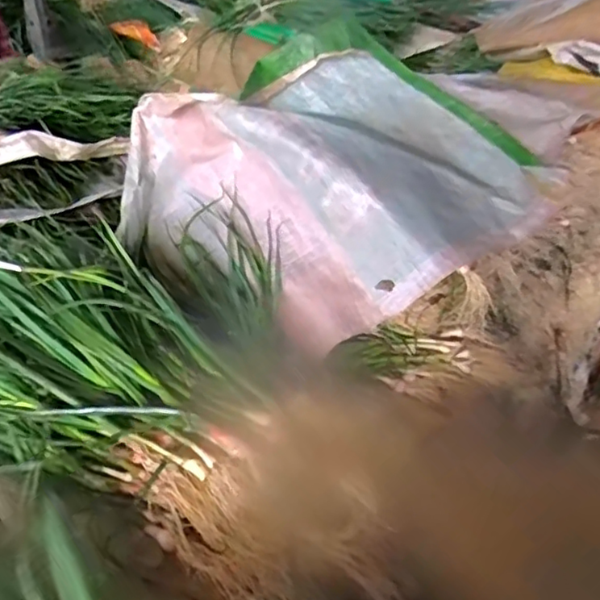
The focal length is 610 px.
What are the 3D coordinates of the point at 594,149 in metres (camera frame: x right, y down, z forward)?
(0.523, -0.267, 1.089)

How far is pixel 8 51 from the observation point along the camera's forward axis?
1802mm

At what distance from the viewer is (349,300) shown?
762 millimetres

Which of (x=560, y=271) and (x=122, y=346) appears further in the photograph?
(x=560, y=271)

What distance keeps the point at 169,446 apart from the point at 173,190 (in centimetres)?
48.2

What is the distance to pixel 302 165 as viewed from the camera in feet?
2.63

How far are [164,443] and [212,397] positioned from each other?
0.07 m

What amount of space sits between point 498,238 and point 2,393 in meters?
0.63

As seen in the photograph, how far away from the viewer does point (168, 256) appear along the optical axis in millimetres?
909

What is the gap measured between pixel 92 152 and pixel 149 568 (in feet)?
2.63

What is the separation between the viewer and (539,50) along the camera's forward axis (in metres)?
1.23

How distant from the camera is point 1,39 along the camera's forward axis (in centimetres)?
182.2

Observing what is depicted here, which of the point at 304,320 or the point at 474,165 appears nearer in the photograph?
the point at 304,320

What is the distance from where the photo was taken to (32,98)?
1.20 metres

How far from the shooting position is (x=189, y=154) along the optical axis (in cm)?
95.6

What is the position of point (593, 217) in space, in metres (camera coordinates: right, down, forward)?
(0.507, -0.143, 1.058)

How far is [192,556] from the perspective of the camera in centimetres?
54.5

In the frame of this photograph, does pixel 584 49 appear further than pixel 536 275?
Yes

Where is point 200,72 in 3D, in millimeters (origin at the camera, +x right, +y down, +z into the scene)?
(-260, -595, 1601)

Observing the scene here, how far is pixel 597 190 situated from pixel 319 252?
0.52 m

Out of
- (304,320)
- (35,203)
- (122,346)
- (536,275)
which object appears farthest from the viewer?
(35,203)

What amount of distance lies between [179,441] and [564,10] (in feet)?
3.69

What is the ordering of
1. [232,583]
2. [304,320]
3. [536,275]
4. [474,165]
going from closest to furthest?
[232,583] → [304,320] → [474,165] → [536,275]
